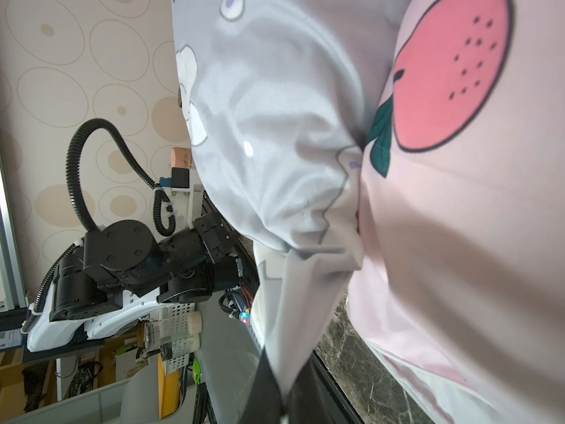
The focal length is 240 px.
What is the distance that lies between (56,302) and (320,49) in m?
0.396

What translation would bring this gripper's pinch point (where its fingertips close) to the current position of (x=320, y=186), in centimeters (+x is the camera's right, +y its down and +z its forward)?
(1.4, -6.0, 0.3)

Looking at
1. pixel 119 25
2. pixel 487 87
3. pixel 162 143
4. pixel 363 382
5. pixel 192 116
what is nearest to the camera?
pixel 487 87

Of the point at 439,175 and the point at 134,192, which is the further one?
the point at 134,192

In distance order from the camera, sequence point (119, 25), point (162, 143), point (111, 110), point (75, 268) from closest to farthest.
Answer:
1. point (75, 268)
2. point (119, 25)
3. point (111, 110)
4. point (162, 143)

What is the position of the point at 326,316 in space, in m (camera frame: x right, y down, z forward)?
(0.015, 0.034, 0.084)

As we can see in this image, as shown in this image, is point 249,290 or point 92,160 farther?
point 92,160

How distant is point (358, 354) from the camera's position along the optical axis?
0.259 m

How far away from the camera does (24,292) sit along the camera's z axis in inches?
21.31

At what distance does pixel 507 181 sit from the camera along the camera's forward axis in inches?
2.40

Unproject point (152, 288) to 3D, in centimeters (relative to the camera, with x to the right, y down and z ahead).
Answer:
(-18.0, 9.8, 32.8)

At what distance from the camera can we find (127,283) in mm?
291

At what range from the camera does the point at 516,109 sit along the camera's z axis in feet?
0.189

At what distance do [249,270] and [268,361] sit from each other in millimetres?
384

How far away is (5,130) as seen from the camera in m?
0.435

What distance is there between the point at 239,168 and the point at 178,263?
274mm

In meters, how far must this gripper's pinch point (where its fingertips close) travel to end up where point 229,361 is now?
0.546

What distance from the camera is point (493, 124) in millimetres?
61

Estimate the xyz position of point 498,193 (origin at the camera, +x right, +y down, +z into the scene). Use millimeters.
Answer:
(58, -5, 63)

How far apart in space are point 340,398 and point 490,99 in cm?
31.8

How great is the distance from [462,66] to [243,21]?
0.289ft

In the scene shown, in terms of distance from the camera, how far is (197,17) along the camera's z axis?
13.1 centimetres

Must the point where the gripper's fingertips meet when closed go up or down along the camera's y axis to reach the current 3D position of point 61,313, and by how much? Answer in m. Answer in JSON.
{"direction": "down", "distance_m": 0.064}

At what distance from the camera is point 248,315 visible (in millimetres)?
439

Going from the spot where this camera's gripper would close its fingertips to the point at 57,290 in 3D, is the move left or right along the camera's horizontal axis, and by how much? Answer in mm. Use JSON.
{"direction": "left", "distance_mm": 283}

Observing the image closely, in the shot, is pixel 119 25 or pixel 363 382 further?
pixel 119 25

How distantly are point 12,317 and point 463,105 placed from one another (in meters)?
0.855
